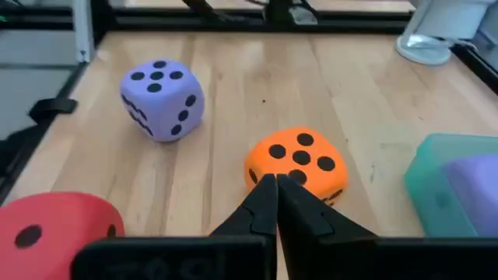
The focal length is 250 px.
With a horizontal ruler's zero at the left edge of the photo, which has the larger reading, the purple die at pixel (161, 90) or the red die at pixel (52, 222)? the purple die
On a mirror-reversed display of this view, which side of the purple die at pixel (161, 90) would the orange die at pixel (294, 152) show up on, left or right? left
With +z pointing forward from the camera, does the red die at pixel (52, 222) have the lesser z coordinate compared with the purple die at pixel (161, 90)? yes
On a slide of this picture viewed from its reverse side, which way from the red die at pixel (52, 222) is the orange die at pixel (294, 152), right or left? left
